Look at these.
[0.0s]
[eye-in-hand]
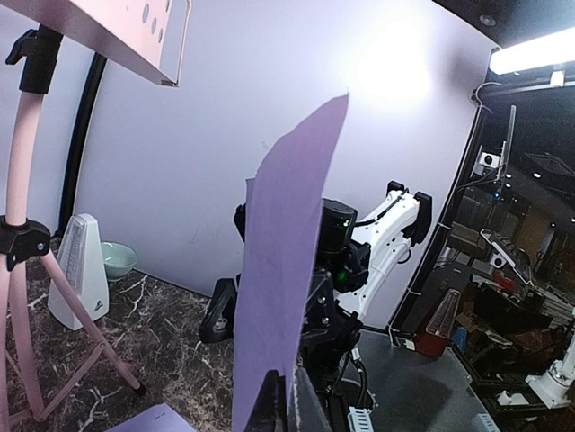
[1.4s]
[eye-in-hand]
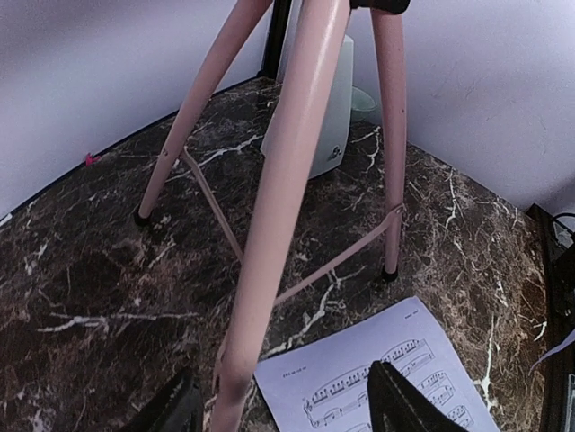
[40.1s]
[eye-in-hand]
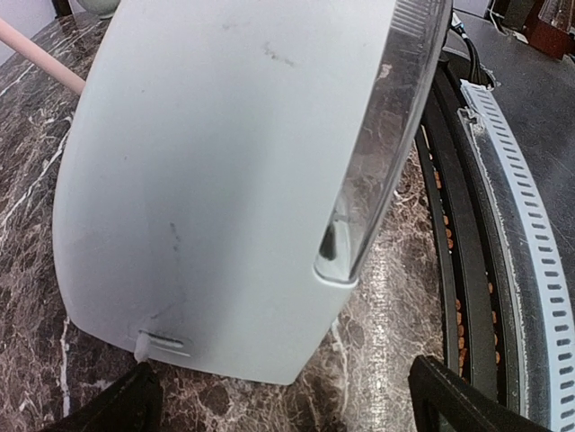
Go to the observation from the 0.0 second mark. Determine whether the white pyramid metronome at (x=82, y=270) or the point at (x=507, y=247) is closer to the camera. the white pyramid metronome at (x=82, y=270)
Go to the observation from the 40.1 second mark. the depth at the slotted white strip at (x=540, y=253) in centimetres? 18.3 centimeters
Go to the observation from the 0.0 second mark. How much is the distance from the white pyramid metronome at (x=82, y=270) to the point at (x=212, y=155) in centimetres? 41.5 centimeters
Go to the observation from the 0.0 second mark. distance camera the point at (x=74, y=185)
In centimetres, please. 74.5 centimeters
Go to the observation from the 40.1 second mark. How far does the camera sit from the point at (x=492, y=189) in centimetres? 21.5 centimeters
